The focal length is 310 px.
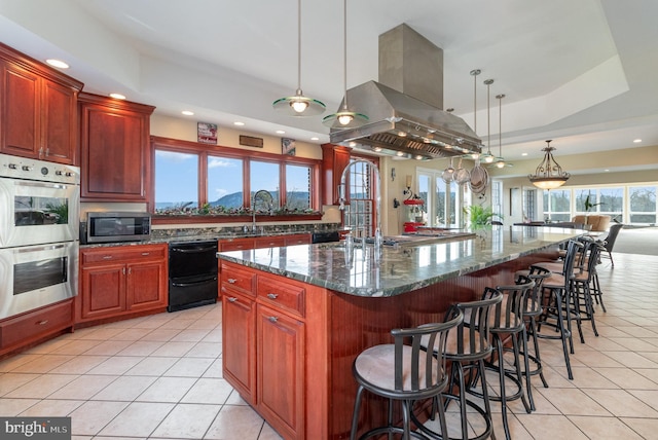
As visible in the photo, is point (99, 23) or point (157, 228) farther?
point (157, 228)

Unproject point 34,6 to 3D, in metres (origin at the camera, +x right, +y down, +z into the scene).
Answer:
(-2.14, -1.55, 2.28)

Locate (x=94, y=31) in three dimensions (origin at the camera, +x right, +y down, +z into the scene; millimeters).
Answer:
(-2086, -1675, 2795)

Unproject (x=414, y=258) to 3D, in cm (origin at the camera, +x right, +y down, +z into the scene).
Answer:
(55, 25, 203)

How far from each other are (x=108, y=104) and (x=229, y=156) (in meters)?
1.67

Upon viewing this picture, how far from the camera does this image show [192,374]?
235 cm

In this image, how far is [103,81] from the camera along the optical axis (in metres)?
3.12

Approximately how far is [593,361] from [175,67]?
4.99 meters

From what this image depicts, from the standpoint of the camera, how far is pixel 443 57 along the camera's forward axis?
3342mm

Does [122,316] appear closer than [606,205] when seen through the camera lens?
Yes

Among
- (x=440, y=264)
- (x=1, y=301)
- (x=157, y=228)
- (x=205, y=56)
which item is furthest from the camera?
(x=157, y=228)

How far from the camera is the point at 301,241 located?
16.5 feet

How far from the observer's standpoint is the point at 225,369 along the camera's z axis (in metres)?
2.12

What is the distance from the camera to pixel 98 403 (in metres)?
2.00

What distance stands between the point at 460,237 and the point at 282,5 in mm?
2746

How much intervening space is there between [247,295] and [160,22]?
2625 mm

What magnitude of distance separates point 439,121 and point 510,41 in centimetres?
127

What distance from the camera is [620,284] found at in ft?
17.1

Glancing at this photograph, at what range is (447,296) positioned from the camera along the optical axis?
82.4 inches

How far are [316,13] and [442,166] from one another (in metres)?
6.42

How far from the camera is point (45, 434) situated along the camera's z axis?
1.75 m

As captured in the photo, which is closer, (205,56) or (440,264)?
(440,264)

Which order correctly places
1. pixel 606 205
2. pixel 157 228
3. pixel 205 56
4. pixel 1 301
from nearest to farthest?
pixel 1 301, pixel 205 56, pixel 157 228, pixel 606 205
